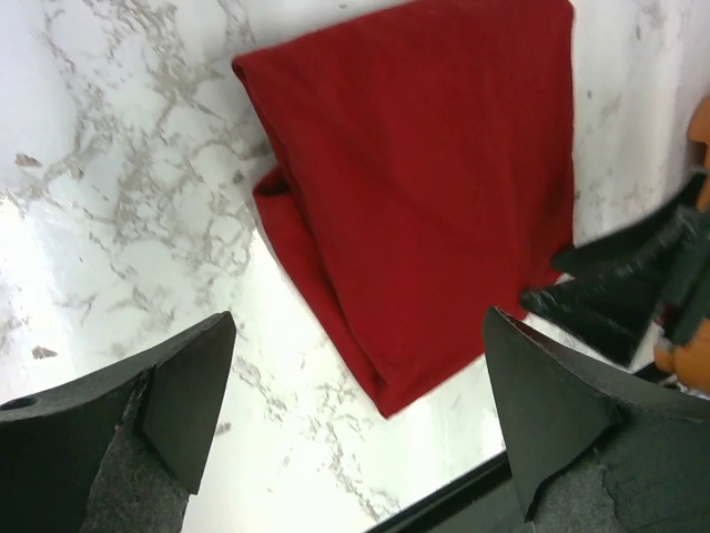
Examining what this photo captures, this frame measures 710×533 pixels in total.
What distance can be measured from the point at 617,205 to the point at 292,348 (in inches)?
13.42

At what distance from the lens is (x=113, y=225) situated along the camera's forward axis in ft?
0.690

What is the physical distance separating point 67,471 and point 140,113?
0.185 metres

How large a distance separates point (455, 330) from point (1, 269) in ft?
0.854

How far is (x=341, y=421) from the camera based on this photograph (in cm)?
30.6

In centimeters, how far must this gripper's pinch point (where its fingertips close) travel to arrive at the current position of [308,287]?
11.6

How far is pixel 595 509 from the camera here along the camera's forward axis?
7.8cm

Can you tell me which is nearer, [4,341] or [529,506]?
[529,506]

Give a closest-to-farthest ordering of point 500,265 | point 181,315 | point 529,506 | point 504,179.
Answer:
point 529,506 < point 181,315 < point 504,179 < point 500,265

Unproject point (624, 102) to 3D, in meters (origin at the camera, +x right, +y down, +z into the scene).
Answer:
(0.237, -0.149, 0.387)

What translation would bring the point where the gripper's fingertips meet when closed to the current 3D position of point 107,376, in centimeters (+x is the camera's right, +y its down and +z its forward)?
(-5.1, 0.4, -6.0)

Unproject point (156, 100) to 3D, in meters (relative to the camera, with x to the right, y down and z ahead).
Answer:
(-0.098, -0.081, 0.208)

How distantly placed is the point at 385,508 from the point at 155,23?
0.360 m

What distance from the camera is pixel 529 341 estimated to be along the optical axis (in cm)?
11.1

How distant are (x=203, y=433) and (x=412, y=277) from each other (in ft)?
0.581

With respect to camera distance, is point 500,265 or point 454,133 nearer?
point 454,133

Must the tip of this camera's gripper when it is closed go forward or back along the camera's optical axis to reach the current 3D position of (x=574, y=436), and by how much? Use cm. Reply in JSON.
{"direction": "back", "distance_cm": 6.4}

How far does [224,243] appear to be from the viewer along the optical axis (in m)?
0.239

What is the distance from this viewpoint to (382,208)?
25.1 centimetres

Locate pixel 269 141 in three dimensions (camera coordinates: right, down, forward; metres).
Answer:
(-0.050, -0.070, 0.238)

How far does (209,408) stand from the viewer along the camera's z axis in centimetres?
12.4

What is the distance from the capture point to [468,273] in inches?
11.69

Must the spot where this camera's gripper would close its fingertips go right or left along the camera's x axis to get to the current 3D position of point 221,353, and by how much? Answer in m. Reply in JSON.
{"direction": "left", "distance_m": 0.042}

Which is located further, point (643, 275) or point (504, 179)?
point (504, 179)

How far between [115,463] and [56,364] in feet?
0.557

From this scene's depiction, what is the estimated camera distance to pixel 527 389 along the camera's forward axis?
0.109 meters

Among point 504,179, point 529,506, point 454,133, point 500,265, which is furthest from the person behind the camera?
point 500,265
